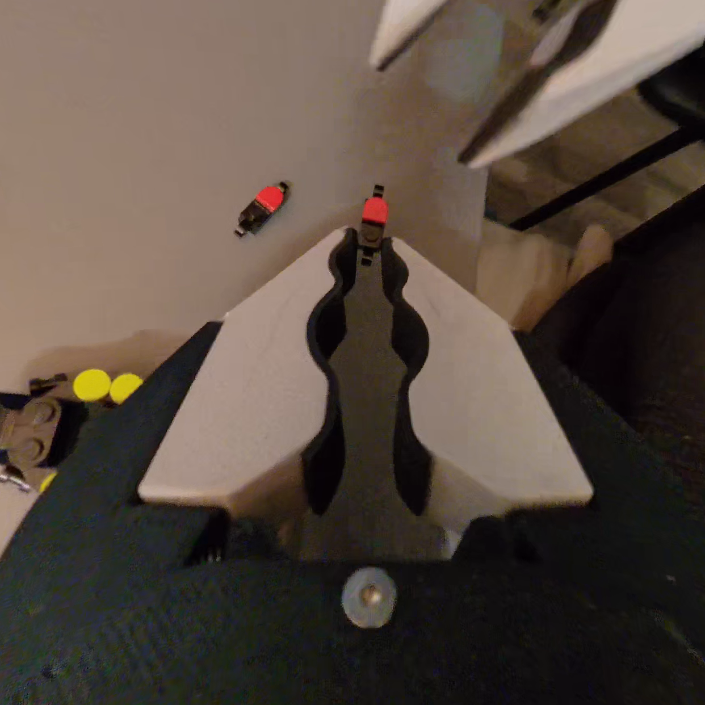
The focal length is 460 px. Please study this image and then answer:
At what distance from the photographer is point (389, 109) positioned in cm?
19.3

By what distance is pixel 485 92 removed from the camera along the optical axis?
218 mm

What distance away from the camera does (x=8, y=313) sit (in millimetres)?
133

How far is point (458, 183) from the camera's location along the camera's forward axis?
203 mm

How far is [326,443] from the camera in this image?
0.075 metres

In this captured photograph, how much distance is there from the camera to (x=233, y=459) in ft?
0.241

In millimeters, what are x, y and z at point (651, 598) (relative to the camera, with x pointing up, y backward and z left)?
(-28, -57, -35)

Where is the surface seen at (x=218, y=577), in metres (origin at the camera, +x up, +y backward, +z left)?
(-0.024, -0.057, 0.015)

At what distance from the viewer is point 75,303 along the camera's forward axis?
139 mm

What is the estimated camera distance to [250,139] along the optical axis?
0.544ft

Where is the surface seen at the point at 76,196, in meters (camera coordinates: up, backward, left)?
(0.050, -0.142, 0.085)

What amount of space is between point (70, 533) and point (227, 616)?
27 millimetres

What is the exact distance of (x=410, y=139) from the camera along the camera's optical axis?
0.640ft
